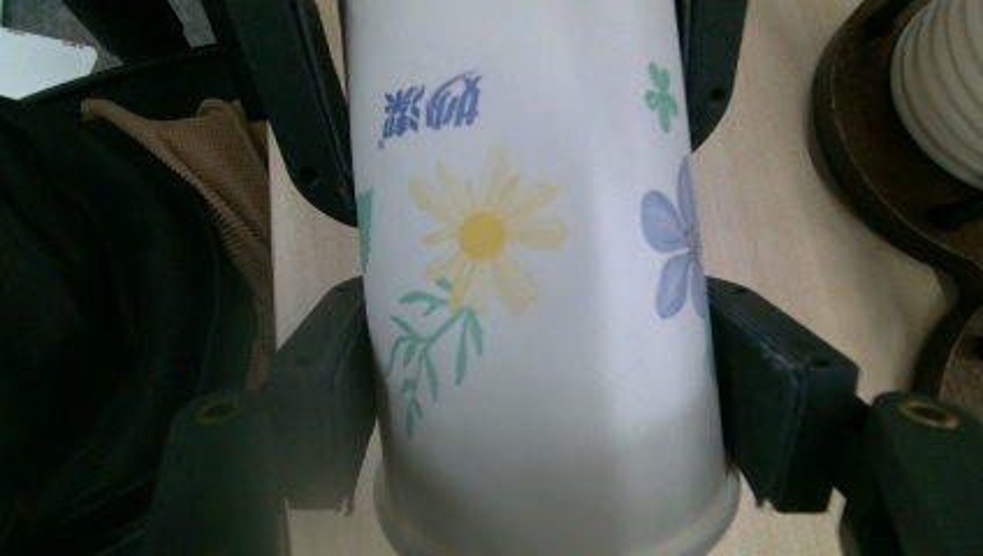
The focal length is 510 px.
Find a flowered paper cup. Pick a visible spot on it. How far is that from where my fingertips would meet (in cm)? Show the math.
Where the fingertips would meet: at (530, 306), depth ≈ 11.2 cm
Flowered paper cup: at (536, 283), depth ≈ 5.6 cm
Ahead = object depth - fingertip depth = 5.6 - 11.2 = -5.6 cm
Right of the fingertips ≈ -0.4 cm
Down from the fingertips ≈ -0.6 cm
Total distance = sqrt(ahead^2 + right^2 + down^2) = sqrt((-5.6)^2 + (-0.4)^2 + (-0.6)^2) = 5.6 cm
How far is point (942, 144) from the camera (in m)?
0.14
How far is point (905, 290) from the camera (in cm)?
14.9
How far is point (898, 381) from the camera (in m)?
0.14
